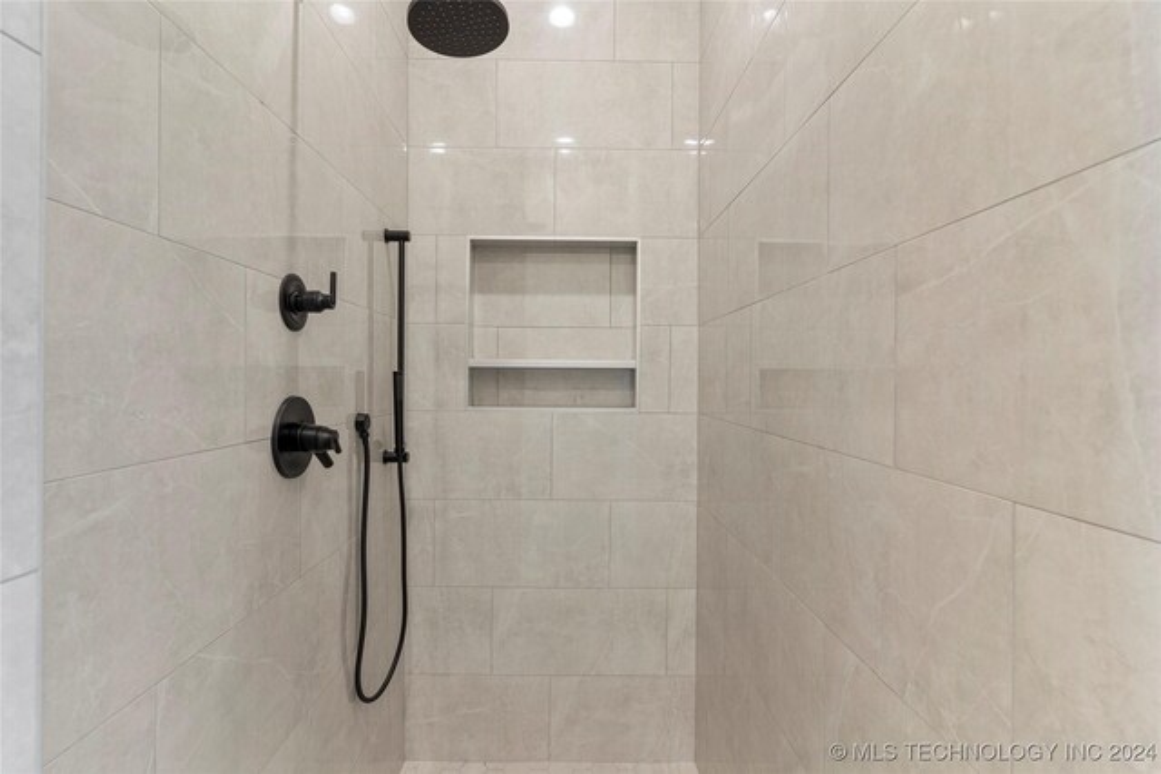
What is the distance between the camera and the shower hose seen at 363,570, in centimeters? about 217.0 cm
